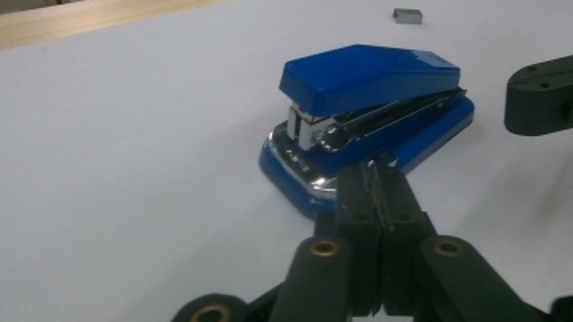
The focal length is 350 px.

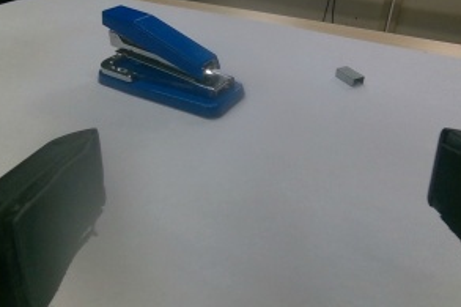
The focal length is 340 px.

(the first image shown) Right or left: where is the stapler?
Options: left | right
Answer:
right
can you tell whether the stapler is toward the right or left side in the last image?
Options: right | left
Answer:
left
